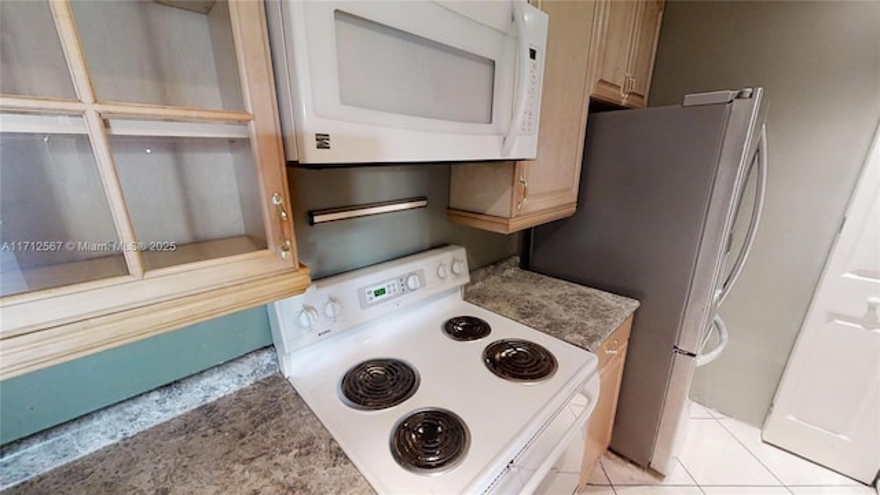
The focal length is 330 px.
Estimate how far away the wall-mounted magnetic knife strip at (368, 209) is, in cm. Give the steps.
Edges: (307, 218), (428, 199)
Actual size ~ 37.6 cm
Size in the image = sqrt((428 - 307)**2 + (218 - 199)**2) = 122 px
Distance from the camera = focal length * actual size / size in the image = 330 * 37.6 / 122 = 101.7 cm
